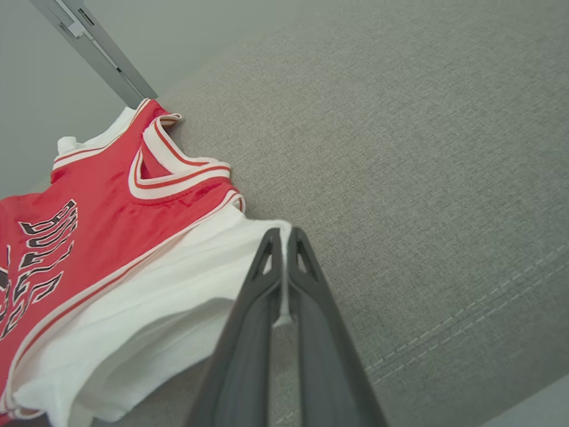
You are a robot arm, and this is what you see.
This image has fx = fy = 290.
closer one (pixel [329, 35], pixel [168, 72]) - Pixel [329, 35].
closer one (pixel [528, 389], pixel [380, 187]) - Pixel [528, 389].
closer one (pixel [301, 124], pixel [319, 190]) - Pixel [319, 190].
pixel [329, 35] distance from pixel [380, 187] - 219 mm.
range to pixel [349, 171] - 195 mm.
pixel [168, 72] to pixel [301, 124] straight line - 582 mm.
